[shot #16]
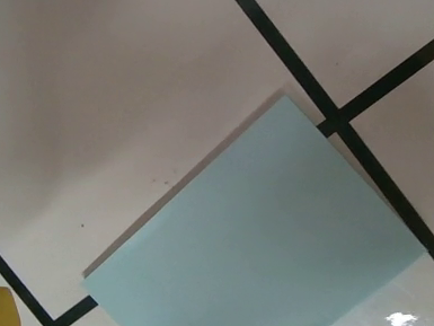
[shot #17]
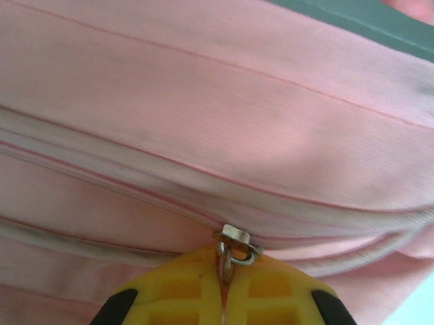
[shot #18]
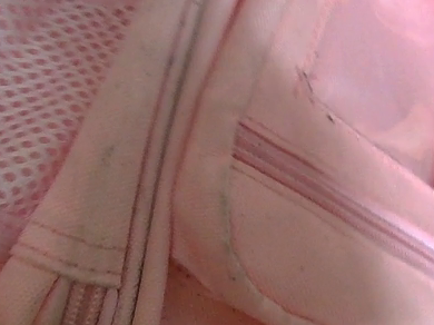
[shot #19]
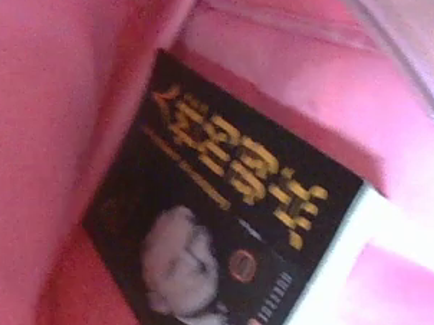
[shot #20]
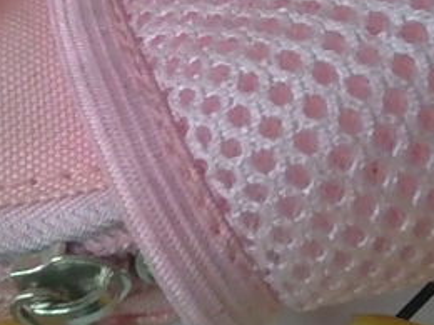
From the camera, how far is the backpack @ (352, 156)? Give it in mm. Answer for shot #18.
121 millimetres
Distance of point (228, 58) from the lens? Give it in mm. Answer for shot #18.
110 millimetres
